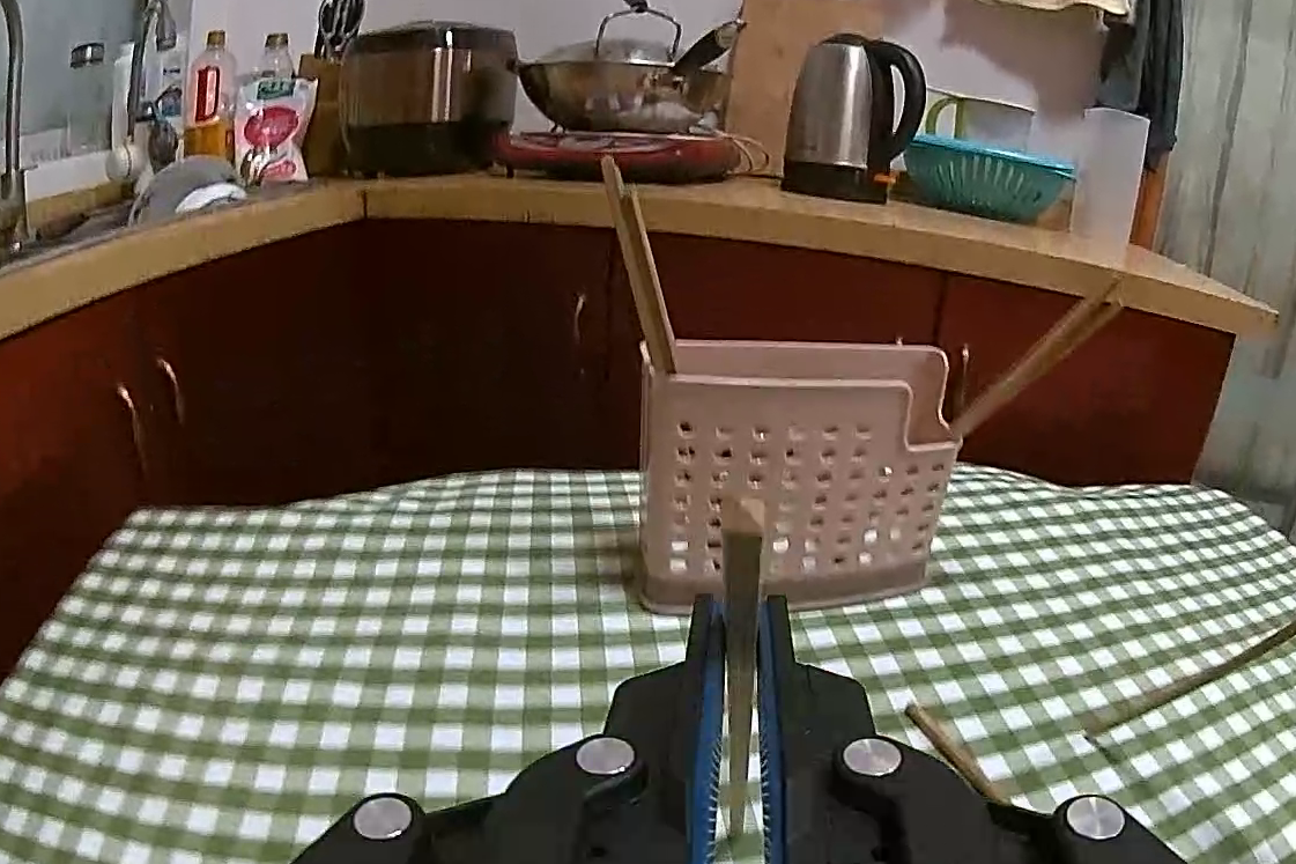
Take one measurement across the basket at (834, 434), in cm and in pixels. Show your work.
True size ≈ 15.4 cm
Opposite edges: (797, 605), (801, 343)
Size in pixels = √((801 - 797)² + (605 - 343)²) = 262 px
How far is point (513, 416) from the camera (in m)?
0.878
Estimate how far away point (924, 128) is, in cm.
98.5
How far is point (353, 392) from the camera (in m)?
0.851
